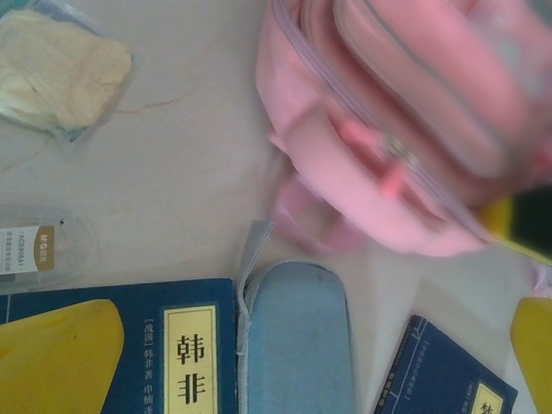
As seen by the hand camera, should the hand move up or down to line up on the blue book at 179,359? Down.
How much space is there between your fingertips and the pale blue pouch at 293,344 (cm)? Approx. 16.7cm.
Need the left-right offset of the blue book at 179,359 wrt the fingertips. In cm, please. 7.8cm left.
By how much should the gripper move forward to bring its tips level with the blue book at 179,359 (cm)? Approx. 8.9cm.
